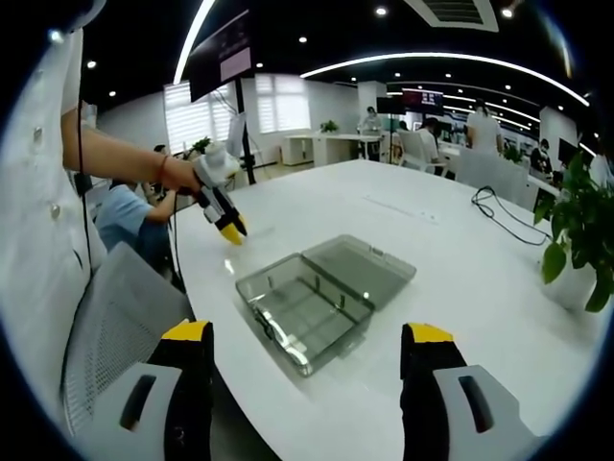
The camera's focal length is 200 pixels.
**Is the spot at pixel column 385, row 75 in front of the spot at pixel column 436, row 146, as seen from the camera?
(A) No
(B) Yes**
A

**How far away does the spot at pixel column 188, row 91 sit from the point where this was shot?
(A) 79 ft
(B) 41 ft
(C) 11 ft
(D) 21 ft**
C

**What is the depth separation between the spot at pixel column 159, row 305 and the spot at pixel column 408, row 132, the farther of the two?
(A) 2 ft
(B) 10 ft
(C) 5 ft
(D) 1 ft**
C

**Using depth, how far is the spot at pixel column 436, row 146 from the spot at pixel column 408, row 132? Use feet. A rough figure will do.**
1 ft

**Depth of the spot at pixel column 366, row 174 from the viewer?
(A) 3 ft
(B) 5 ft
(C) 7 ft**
A

